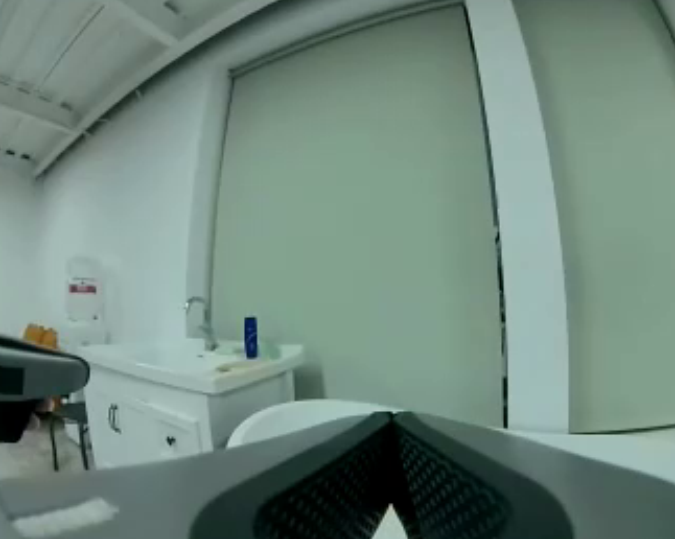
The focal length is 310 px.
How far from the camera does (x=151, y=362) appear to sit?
125.7 cm

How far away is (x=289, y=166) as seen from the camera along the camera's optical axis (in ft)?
5.368

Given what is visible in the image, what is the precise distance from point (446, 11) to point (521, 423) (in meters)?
1.922

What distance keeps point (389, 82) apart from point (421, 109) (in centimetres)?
24.8

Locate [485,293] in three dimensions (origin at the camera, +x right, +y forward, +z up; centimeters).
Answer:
(56.3, 112.0, -9.5)

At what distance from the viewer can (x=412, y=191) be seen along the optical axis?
1300mm

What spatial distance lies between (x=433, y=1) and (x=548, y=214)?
1328mm

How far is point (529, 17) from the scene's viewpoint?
3.473 ft

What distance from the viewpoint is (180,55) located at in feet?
6.624

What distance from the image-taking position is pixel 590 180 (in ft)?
3.041

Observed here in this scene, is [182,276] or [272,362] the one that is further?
[182,276]

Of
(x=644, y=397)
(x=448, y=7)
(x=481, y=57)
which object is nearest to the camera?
(x=644, y=397)

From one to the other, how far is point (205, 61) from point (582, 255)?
8.211 feet

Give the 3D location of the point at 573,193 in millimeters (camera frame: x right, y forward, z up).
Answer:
(870, 957, 288)

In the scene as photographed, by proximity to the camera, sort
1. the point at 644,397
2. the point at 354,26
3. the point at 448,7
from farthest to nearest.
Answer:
the point at 354,26, the point at 448,7, the point at 644,397

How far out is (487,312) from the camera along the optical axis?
1.110m

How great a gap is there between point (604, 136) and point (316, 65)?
152.5 centimetres

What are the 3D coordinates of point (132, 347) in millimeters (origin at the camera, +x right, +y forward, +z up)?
(-981, 1410, -368)

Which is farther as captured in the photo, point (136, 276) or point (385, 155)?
point (136, 276)

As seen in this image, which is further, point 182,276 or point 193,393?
point 182,276

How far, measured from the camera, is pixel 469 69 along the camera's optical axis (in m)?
1.223

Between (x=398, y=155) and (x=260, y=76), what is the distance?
1.183 metres

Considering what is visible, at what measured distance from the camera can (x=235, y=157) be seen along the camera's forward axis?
185.4 cm
